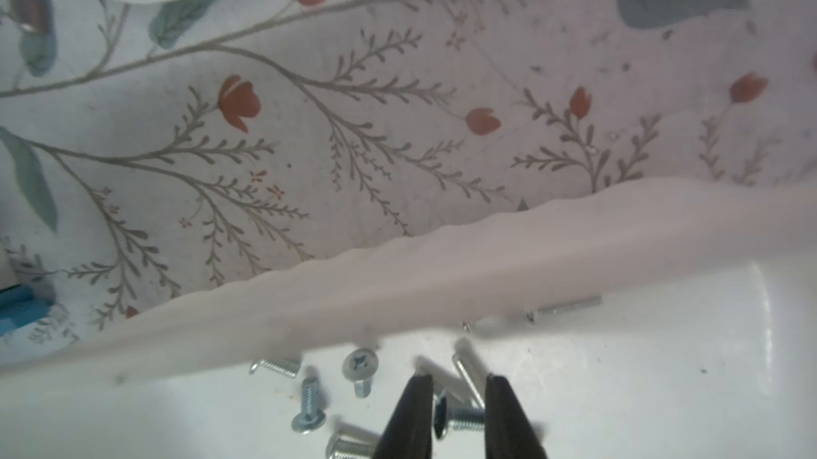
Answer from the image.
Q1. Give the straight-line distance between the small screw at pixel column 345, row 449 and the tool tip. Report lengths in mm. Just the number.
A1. 70

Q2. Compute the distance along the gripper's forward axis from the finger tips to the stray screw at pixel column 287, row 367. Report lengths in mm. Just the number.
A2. 22

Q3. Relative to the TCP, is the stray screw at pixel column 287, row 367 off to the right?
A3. no

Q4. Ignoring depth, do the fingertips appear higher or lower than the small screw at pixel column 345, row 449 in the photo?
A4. higher

